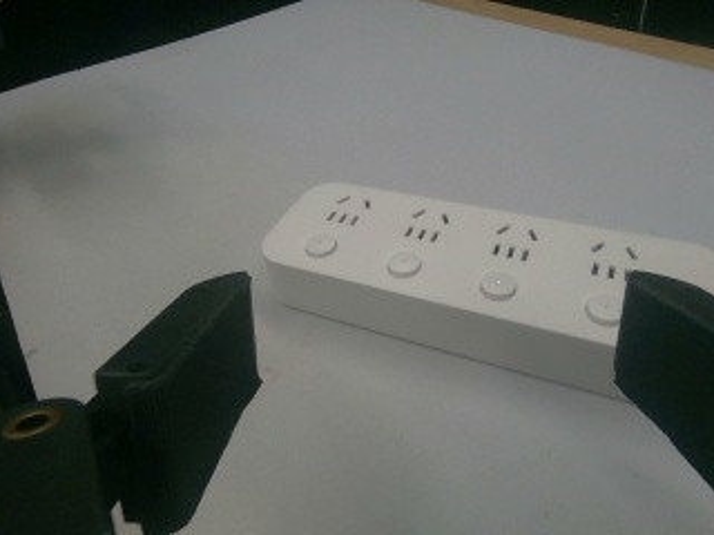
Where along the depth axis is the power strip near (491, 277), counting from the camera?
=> 19.9 centimetres
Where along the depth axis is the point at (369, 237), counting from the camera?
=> 23.1 centimetres
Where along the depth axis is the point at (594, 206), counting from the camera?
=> 27.6 centimetres
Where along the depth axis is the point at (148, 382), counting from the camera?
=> 6.4 centimetres
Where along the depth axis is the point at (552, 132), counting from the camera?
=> 34.1 centimetres
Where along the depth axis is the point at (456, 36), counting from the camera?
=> 51.0 centimetres
